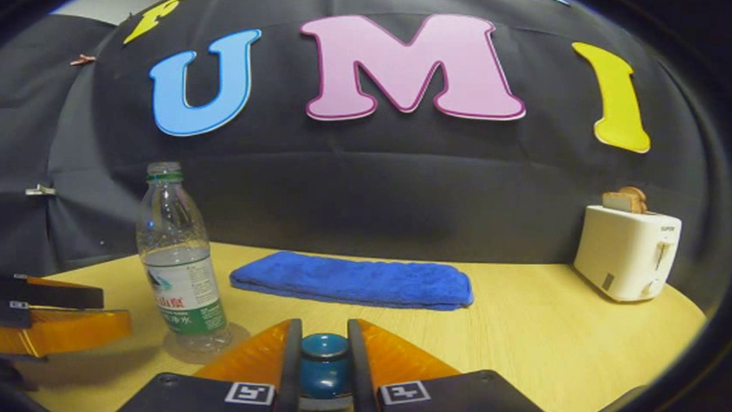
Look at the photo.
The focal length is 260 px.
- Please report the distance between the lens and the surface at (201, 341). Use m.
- 0.17 metres
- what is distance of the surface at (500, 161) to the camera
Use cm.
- 41 centimetres
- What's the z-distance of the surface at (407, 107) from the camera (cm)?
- 42 centimetres
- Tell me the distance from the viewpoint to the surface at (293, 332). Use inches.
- 4 inches
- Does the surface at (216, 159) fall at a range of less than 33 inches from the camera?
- yes
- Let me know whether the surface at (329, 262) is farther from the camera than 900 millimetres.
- no
